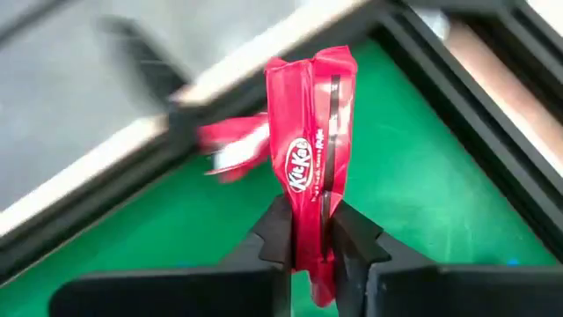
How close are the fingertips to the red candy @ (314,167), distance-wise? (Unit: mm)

31 mm

